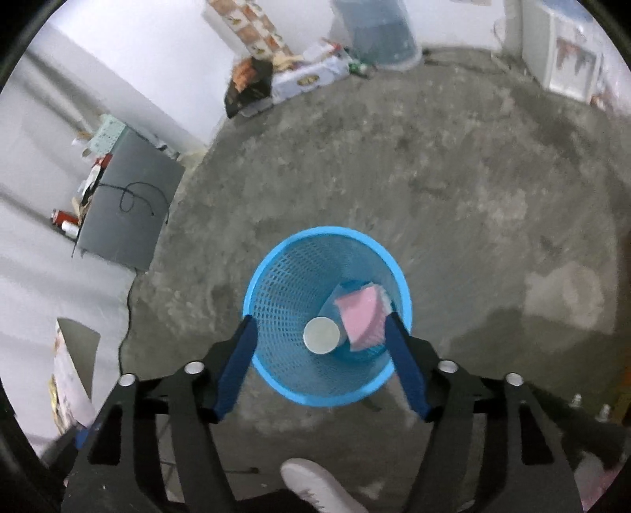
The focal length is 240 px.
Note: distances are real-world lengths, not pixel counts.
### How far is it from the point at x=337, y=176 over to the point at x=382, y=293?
around 364 mm

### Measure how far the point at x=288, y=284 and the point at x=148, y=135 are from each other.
around 1119 mm

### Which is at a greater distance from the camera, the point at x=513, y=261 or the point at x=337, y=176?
the point at x=337, y=176

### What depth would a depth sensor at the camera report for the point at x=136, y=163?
around 780 mm

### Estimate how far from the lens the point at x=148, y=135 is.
around 841 mm

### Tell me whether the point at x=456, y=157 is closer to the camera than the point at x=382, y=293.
no

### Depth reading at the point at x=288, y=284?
around 397 mm

